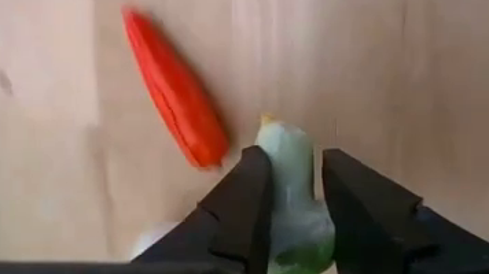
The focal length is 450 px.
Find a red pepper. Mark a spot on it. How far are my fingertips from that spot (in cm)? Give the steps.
Where the fingertips would meet: pixel (296, 177), depth ≈ 11.0 cm
Red pepper: pixel (176, 91), depth ≈ 13.3 cm
Ahead = object depth - fingertip depth = 13.3 - 11.0 = 2.3 cm
Right of the fingertips ≈ -3.4 cm
Down from the fingertips ≈ -2.2 cm
Total distance = √(ahead² + right² + down²) = √(2.3² + (-3.4)² + (-2.2)²) = 4.7 cm
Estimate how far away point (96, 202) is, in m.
0.157
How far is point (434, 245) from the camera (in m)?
0.062
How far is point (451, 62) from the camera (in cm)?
12.4
